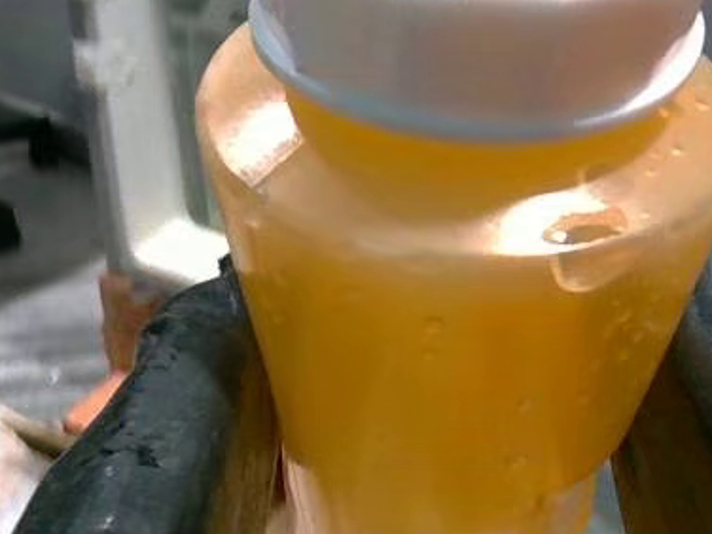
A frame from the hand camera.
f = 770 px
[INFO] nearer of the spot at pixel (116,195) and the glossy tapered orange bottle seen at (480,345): The glossy tapered orange bottle seen at (480,345).
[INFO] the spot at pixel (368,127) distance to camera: 5.8 centimetres.
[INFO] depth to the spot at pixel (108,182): 72.3 centimetres.
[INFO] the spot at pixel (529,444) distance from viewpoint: 6.7 centimetres.
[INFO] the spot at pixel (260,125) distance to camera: 6.4 centimetres.
